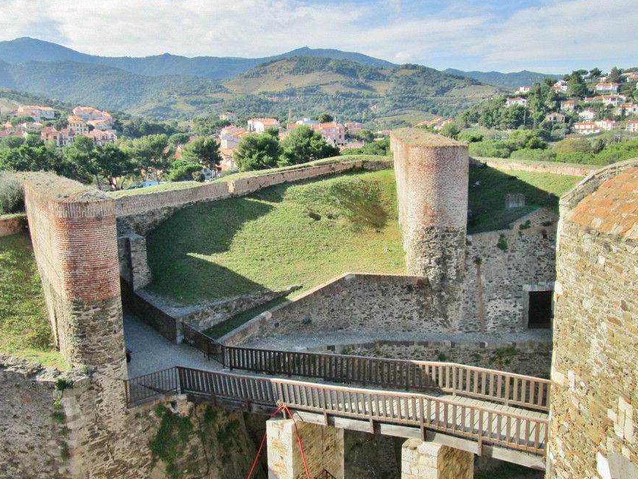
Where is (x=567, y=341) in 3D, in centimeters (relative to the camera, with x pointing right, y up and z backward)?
(320, -131, -765)

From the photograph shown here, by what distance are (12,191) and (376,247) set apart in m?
11.8

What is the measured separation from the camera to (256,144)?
41370 mm

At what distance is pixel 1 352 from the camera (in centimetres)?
1096

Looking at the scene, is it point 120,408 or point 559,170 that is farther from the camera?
point 559,170

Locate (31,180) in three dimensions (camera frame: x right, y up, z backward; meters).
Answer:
(-7.45, 1.53, -14.98)

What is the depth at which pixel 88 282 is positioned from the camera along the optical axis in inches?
420

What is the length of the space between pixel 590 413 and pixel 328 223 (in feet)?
52.2

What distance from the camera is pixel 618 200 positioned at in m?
6.85

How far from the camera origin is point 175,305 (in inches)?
618

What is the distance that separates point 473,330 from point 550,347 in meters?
2.18

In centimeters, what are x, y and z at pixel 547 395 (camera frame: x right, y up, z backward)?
(419, -287, -1085)

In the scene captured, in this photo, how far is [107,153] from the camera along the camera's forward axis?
4214cm

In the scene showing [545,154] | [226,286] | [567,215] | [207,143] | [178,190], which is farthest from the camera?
[207,143]

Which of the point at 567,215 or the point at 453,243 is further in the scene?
the point at 453,243

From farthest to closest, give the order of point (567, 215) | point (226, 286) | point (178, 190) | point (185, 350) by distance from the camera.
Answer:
point (178, 190), point (226, 286), point (185, 350), point (567, 215)

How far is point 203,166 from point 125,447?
45962 millimetres

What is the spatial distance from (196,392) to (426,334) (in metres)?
8.06

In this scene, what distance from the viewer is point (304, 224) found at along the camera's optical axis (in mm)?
21994

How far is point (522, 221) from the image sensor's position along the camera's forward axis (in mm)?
17827

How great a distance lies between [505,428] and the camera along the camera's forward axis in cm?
992

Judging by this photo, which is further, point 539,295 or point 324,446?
point 539,295

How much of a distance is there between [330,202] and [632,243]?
18119 millimetres
